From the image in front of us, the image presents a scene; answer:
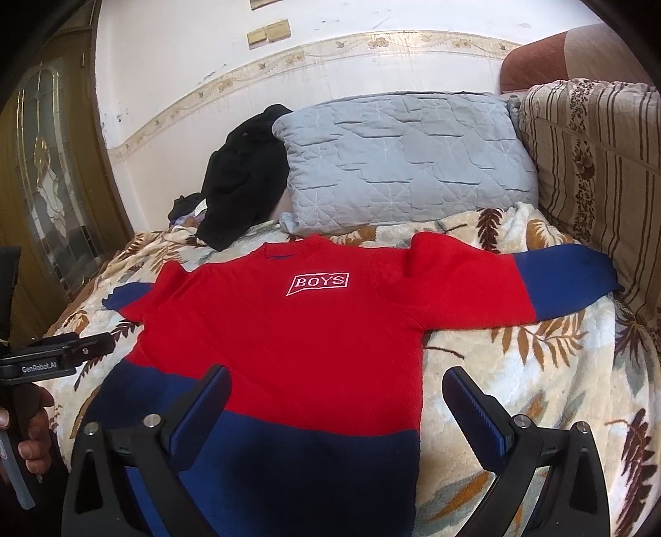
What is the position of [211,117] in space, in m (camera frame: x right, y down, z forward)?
(-0.509, -0.713, 0.773)

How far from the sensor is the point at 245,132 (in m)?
0.706

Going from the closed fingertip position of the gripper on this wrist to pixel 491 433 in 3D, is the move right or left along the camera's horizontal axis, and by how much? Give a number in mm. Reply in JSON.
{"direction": "right", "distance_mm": 49}

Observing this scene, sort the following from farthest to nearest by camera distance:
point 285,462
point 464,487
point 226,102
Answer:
point 226,102 → point 285,462 → point 464,487

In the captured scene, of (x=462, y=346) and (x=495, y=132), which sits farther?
(x=495, y=132)

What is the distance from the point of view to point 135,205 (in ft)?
3.440

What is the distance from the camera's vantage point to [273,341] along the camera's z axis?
27.9 cm

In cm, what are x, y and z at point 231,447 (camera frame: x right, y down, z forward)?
(-8.7, 13.2, 17.3)

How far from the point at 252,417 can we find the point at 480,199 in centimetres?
50.3

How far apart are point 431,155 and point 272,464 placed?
0.538m

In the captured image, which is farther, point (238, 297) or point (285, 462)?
point (238, 297)

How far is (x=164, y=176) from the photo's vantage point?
95.3cm

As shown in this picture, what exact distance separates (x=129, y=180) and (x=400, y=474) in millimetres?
1634

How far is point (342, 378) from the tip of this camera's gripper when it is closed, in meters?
0.102

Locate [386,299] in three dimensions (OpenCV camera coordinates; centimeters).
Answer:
(6.2, 1.0, 29.8)

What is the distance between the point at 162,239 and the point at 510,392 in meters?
0.895

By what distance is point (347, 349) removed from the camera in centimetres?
25.1

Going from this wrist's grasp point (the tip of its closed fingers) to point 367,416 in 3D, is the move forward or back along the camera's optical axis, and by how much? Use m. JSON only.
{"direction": "forward", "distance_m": 0.055}

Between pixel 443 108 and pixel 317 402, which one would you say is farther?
pixel 443 108

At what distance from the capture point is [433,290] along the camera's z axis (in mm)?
277

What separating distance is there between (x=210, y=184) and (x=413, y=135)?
1.868ft

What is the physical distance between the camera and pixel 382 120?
0.454 metres

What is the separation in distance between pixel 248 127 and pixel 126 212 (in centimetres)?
93.5

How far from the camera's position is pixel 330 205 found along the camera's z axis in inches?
17.76

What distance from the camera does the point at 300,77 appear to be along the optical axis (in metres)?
0.656

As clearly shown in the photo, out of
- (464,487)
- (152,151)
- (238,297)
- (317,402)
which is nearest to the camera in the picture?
(464,487)

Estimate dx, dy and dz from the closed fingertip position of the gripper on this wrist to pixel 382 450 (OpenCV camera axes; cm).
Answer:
(3.3, 7.9, 2.6)
